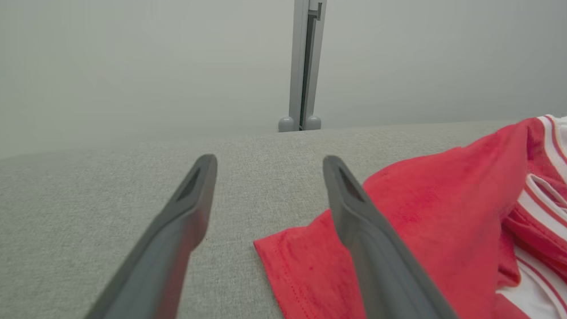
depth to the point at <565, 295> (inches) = 7
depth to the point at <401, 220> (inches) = 8
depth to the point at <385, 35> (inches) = 24
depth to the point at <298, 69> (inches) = 25
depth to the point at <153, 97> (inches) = 25
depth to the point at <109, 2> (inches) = 20
